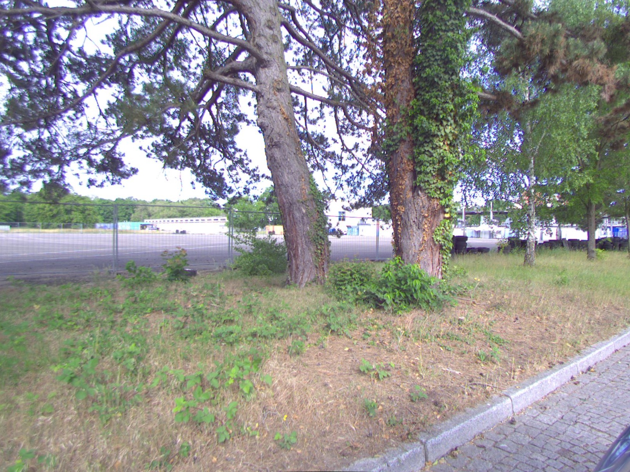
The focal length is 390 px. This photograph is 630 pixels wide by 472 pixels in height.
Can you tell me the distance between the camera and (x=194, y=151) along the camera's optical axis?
13307 millimetres

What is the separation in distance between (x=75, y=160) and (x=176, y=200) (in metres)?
3.10

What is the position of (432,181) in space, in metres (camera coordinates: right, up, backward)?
(1.82, 0.81, -6.02)

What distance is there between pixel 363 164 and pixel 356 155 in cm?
33

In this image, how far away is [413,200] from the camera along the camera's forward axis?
6.07 metres

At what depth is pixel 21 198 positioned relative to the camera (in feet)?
31.9

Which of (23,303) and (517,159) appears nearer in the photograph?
(23,303)

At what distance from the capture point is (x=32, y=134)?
10170 mm

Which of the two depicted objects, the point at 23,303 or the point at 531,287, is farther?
the point at 531,287

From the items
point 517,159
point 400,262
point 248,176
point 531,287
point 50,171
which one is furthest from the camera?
point 517,159

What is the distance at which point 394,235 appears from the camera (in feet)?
21.1

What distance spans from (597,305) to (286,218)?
230 inches

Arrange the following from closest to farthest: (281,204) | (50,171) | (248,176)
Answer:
(281,204), (50,171), (248,176)

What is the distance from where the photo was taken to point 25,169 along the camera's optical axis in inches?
385

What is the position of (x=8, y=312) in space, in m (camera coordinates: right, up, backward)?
(-4.04, -0.97, -5.30)

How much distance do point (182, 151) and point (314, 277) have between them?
7.70 meters

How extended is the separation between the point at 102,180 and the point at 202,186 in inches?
144

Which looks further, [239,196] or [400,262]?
[239,196]

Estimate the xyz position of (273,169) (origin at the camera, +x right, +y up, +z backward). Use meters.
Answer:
(-0.78, 1.21, -7.45)

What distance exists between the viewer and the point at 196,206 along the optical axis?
494 inches

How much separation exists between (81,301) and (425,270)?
4851mm

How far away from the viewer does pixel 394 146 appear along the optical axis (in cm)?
627

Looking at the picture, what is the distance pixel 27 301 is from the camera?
19.8 ft
